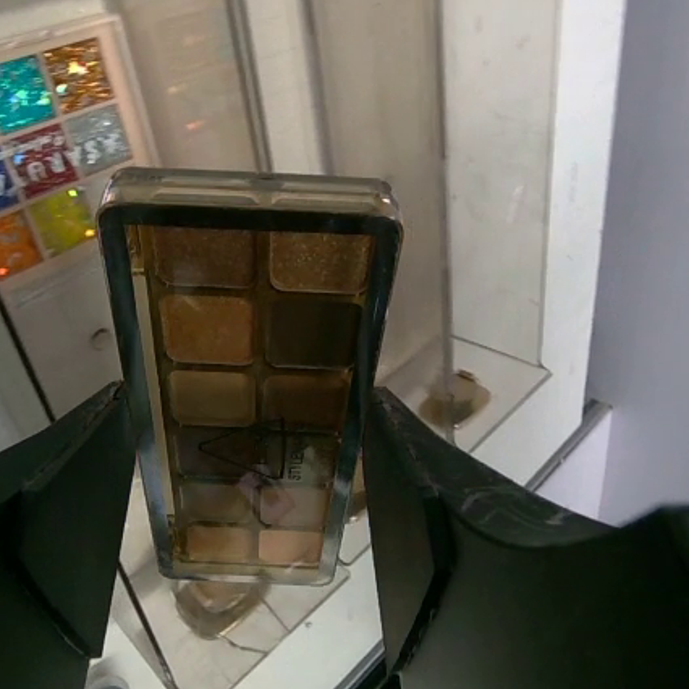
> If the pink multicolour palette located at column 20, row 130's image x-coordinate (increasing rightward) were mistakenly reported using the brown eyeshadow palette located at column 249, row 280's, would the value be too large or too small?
too large
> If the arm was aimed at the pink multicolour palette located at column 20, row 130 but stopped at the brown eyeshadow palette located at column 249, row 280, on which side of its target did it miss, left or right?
right
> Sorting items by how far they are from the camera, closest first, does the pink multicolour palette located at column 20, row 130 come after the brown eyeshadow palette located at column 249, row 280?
yes
